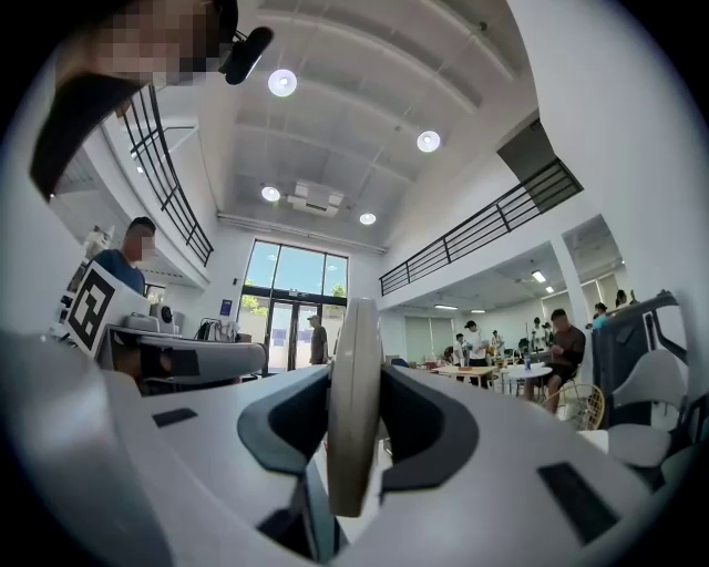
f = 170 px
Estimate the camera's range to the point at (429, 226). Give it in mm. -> 4651 mm.
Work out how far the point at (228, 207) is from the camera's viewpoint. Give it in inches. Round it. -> 183 in.
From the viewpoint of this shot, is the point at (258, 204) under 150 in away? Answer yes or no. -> No.
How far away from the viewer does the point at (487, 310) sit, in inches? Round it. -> 239 in.
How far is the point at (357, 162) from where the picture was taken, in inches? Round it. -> 175 in.
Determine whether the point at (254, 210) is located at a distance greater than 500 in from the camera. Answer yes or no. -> No.
